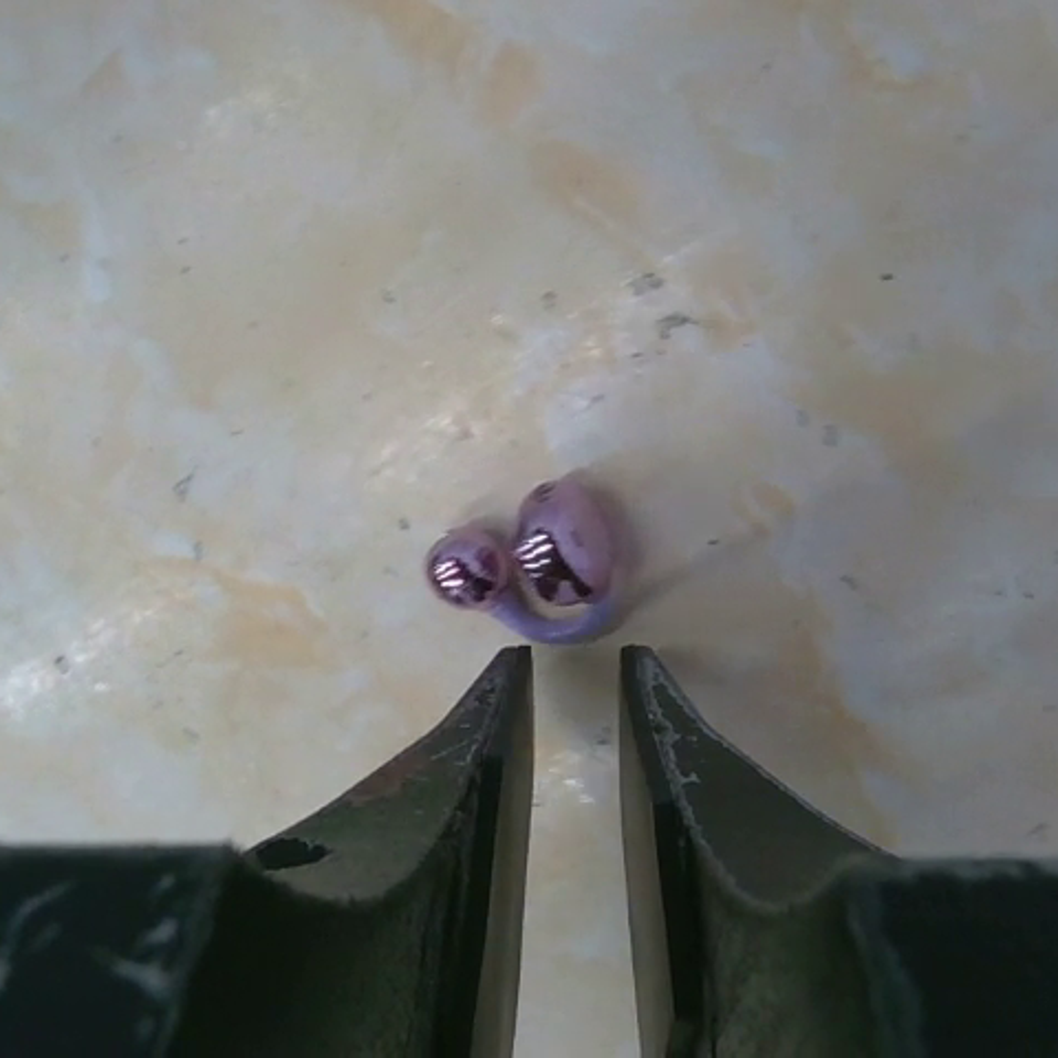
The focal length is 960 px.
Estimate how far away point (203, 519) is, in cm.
16.4
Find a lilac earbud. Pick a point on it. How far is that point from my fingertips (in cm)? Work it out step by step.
Where the fingertips would meet: pixel (576, 667), depth ≈ 14.9 cm
Lilac earbud: pixel (558, 556), depth ≈ 14.6 cm
Ahead = object depth - fingertip depth = 14.6 - 14.9 = -0.3 cm
Right of the fingertips ≈ -0.3 cm
Down from the fingertips ≈ -1.7 cm
Total distance = sqrt(ahead^2 + right^2 + down^2) = sqrt((-0.3)^2 + (-0.3)^2 + (-1.7)^2) = 1.8 cm
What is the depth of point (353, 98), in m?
0.143
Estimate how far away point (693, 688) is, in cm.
15.2
